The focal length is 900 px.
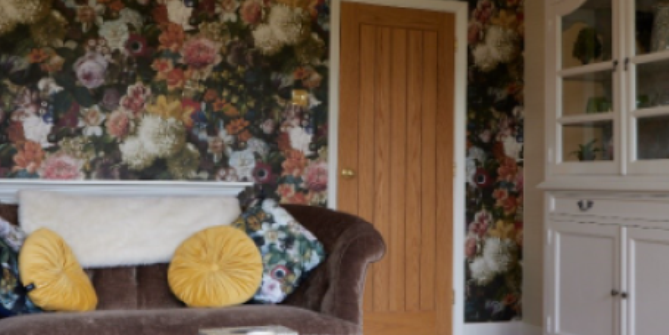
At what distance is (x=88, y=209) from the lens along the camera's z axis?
372cm

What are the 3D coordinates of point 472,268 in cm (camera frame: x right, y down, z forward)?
(78, 57, 514)

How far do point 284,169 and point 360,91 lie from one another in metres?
0.62

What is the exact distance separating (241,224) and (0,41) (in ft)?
4.73

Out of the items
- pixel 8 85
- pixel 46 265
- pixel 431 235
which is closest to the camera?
pixel 46 265

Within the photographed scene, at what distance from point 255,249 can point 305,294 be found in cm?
28

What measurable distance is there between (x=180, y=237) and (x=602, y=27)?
2082 mm

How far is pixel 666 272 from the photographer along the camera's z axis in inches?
145

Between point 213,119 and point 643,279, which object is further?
point 213,119

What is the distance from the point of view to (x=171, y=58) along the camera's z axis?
14.5 feet

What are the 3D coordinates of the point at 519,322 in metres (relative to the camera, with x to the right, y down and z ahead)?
(1.06, 0.89, 5.23)

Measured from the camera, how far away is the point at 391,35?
4962 mm

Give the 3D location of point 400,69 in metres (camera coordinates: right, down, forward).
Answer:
(0.36, -0.54, 4.98)

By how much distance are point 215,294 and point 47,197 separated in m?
0.82

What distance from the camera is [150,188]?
429 cm

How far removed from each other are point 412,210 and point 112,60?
1821 millimetres

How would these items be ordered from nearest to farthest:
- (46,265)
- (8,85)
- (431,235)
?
(46,265) → (8,85) → (431,235)

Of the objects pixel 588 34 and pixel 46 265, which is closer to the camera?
pixel 46 265

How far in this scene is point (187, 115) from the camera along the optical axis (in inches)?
175

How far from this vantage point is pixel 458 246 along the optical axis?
509 cm

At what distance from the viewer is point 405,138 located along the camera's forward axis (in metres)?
4.99

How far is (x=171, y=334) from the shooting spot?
316 cm
